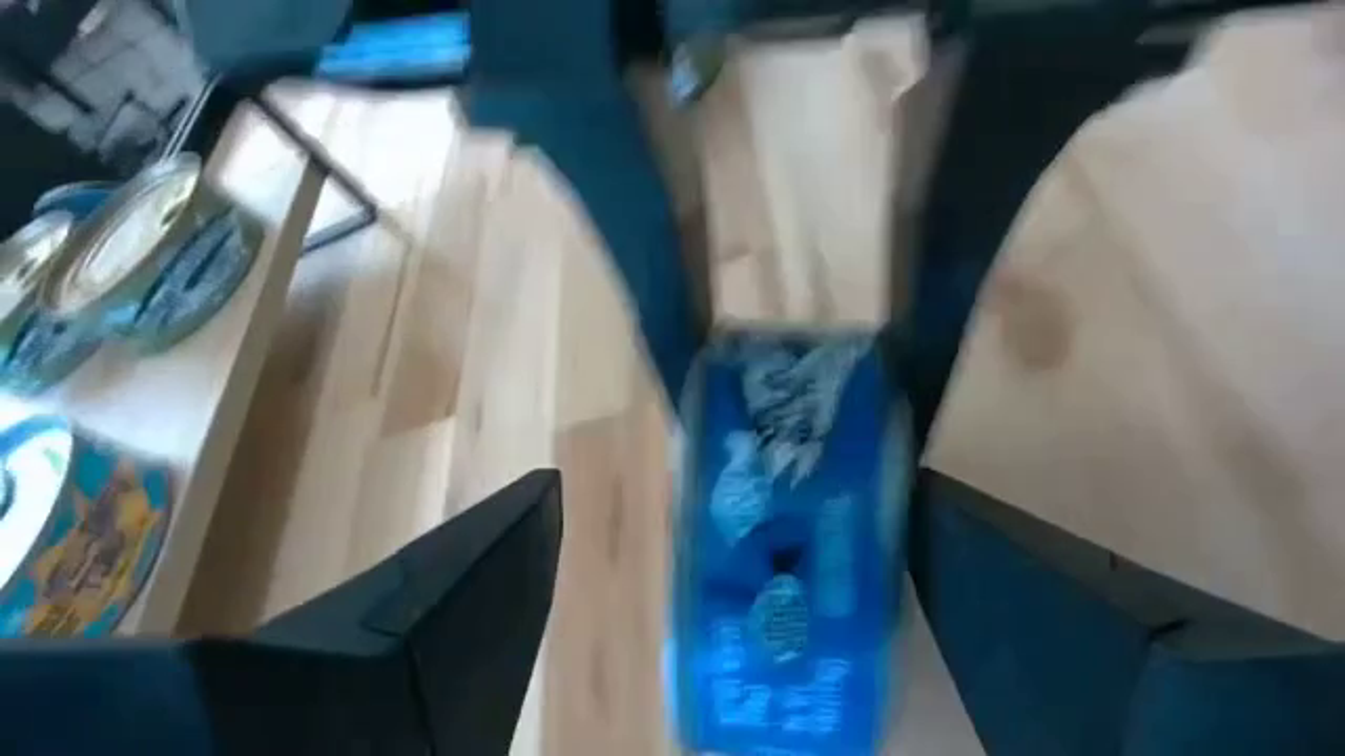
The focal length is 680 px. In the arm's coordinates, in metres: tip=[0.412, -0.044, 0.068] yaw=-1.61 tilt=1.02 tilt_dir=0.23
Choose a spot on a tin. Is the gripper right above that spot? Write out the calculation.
Tin: at (789, 528)
Spot straight below the gripper: (846, 625)
Error right in the picture: about 0.008 m (measured in the arm's xy plane; from this camera angle, the point appears left of the landing spot)
Error up in the picture: about -0.008 m (measured in the arm's xy plane; from this camera angle, the point appears above the landing spot)
Picture right, in the arm's axes = (cos(yaw), sin(yaw)) = (cos(-1.61), sin(-1.61)) = (-0.039, -0.999)
Picture up, in the arm's axes = (-sin(yaw), cos(yaw)) = (0.999, -0.039)
Move = error right * picture right + error up * picture up = 0.008 * (-0.039, -0.999) + (-0.008) * (0.999, -0.039) = (-0.008, -0.008) m
Goal = tip + move = (0.412, -0.044) + (-0.008, -0.008) = (0.404, -0.052) m
Length of the move = sqrt((-0.008)^2 + (-0.008)^2) = 0.011 m
Lined up (within 0.02 m)? 0.011 < 0.02, so yes
